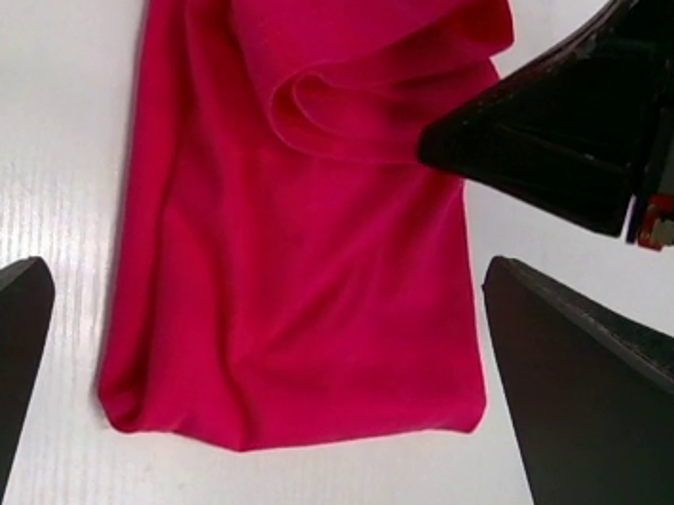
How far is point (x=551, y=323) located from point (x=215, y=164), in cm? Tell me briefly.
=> Approximately 16.7 cm.
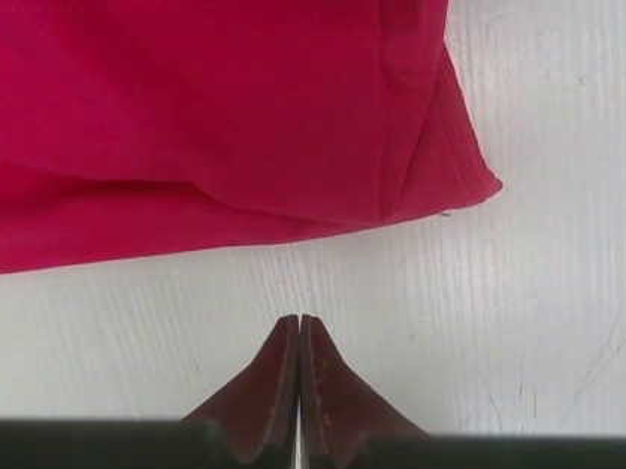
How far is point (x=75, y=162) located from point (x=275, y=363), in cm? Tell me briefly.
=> Approximately 17.1 cm.
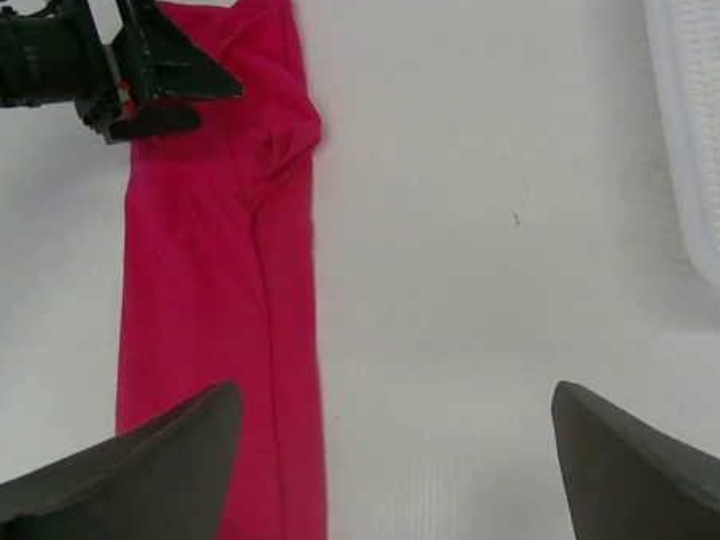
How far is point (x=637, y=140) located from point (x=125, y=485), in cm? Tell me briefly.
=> Approximately 47.5 cm.
